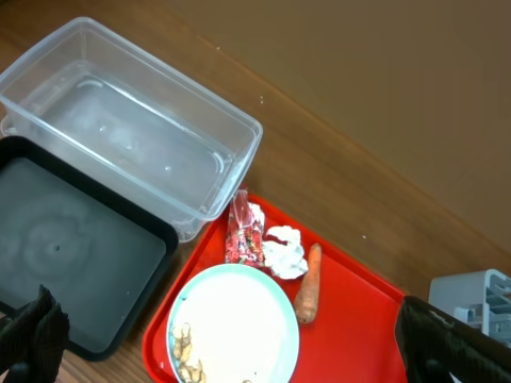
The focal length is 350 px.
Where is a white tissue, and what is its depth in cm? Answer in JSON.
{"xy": [284, 255], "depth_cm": 51.4}
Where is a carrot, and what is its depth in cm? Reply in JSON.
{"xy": [306, 303], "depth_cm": 48.9}
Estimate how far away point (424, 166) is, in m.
0.68
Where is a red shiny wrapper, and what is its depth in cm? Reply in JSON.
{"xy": [244, 251], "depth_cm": 50.8}
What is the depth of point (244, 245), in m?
0.51
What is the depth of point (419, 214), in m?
0.69
